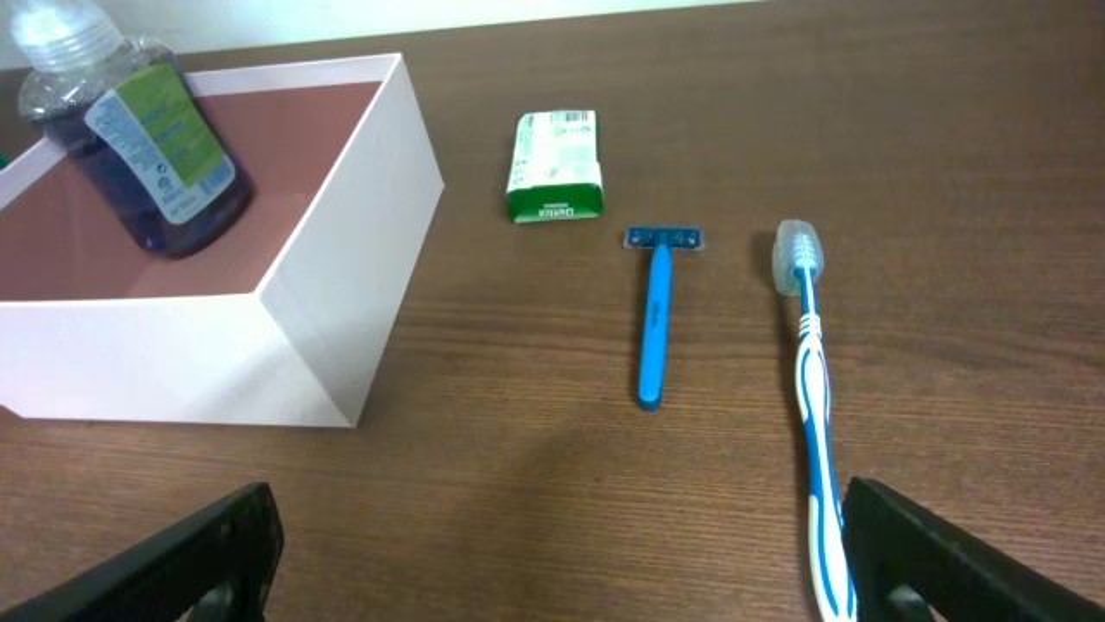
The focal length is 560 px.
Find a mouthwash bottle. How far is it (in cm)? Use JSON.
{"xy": [106, 95], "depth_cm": 28.9}
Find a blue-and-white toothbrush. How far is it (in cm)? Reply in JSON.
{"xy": [800, 260], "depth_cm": 26.8}
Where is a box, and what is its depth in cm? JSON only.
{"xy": [232, 336], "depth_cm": 21.2}
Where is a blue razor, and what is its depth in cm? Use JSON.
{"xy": [662, 239], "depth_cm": 31.0}
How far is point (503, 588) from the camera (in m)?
0.208
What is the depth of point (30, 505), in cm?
26.0
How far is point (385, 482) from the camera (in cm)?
24.4
